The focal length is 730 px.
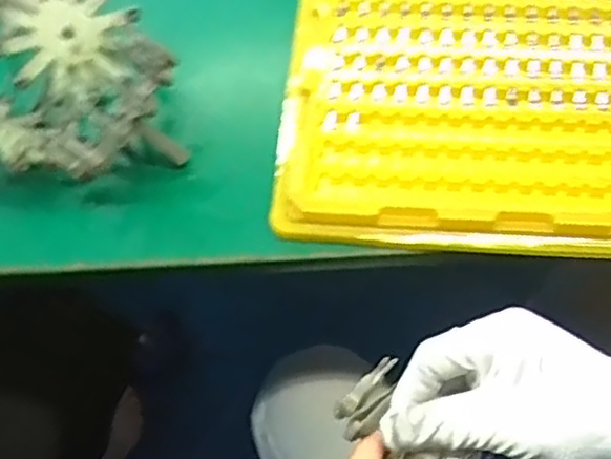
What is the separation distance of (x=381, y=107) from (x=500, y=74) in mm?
94

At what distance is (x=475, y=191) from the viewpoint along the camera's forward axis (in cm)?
50.7

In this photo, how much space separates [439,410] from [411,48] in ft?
1.06

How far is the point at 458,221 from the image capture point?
1.585ft

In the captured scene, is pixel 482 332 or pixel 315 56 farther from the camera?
pixel 315 56

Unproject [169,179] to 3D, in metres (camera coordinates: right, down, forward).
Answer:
(-0.100, -0.037, 0.559)

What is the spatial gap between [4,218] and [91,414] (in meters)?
0.54

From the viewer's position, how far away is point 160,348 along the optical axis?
1.19 metres

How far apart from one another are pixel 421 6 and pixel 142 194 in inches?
10.24

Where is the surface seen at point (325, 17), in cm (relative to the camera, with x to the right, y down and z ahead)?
(1.7, -16.6, 59.0)

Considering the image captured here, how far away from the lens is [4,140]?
523 mm

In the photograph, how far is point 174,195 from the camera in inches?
21.77

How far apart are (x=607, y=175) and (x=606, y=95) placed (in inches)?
2.54

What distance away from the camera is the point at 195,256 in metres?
0.51

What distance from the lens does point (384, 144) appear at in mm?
524

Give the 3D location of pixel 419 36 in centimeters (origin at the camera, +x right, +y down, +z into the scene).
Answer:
(8.8, -14.8, 56.7)

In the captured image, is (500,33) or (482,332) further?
(500,33)

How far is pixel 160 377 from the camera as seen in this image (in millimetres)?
1210

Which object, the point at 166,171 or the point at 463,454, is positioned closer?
the point at 463,454

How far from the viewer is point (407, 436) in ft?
1.09

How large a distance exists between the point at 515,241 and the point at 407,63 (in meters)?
0.16
